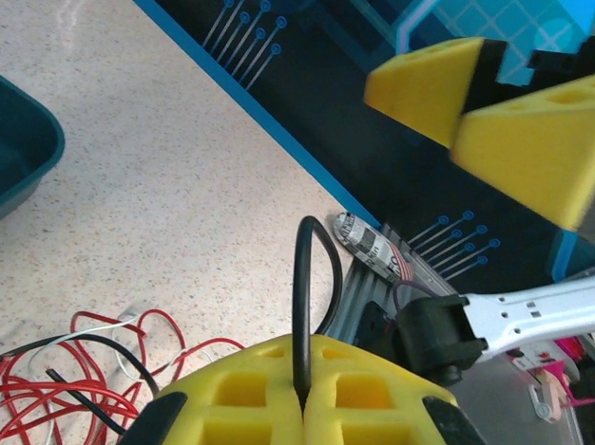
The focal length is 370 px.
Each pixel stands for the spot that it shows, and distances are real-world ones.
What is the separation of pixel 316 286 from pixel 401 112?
1.124ft

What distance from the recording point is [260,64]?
2.148 ft

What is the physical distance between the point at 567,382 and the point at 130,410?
0.885 meters

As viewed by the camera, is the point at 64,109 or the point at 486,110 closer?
the point at 486,110

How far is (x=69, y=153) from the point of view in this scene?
381 millimetres

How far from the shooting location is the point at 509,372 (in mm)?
700

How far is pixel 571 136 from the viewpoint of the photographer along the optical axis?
93 mm

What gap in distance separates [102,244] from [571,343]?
77.6cm

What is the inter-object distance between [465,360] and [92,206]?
0.399m

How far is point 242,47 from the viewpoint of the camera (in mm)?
650

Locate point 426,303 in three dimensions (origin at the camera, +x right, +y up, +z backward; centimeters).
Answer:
(13.9, -8.7, -40.0)

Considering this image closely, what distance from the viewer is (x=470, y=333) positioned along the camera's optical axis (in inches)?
14.81

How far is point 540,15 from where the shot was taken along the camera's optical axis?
48.5 cm

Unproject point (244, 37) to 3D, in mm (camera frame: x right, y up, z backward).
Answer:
(-92, 323, -640)

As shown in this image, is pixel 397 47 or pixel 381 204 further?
pixel 381 204

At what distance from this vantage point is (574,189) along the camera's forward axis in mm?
97

